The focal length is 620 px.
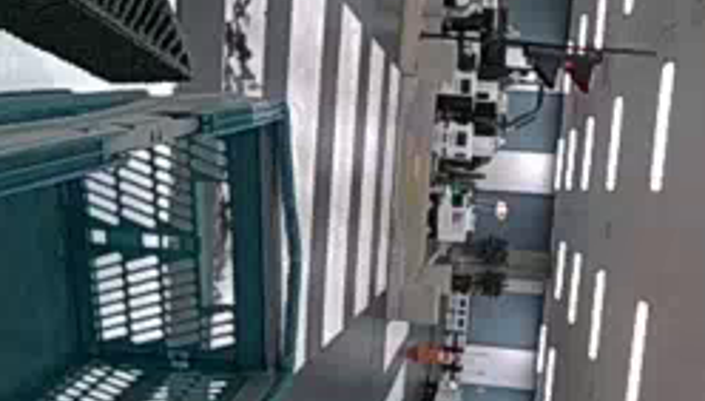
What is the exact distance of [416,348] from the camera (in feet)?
31.937

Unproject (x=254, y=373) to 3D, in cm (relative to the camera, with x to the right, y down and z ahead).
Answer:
(-6.7, 12.1, 43.0)

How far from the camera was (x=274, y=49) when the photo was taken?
2.913 metres

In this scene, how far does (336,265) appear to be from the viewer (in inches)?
170.13

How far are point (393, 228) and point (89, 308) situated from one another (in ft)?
20.703

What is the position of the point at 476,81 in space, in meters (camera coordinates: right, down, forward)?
(1.857, -1.767, 9.165)

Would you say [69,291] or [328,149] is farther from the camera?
[328,149]

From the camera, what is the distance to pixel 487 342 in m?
13.712

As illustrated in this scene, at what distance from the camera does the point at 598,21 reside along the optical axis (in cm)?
1012.8

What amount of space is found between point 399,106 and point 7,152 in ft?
21.050

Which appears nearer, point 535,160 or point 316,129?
point 316,129

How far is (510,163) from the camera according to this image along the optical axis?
44.533 feet

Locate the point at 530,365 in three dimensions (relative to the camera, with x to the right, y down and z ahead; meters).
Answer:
(4.003, 3.709, 13.304)

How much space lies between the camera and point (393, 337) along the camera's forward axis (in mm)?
7254

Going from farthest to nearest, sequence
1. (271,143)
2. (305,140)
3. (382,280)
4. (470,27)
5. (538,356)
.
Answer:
(538,356)
(470,27)
(382,280)
(305,140)
(271,143)

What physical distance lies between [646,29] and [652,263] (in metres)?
2.896

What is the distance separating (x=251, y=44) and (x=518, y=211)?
11625 mm

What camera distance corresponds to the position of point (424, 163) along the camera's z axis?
7833 mm

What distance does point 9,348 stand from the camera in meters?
0.397

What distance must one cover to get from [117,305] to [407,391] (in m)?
9.280

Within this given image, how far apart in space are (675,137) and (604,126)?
12.076ft

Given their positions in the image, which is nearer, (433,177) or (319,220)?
(319,220)

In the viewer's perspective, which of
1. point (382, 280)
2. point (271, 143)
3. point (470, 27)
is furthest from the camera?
point (470, 27)
